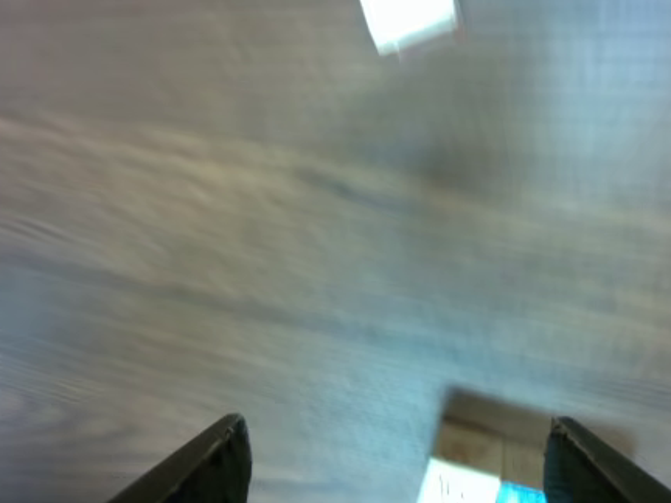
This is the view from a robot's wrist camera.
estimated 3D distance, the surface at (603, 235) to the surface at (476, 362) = 7.7cm.
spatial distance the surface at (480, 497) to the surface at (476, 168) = 13.8cm.
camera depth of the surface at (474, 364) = 22.0cm.
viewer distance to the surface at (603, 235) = 18.8cm.
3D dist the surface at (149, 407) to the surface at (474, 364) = 17.9cm.
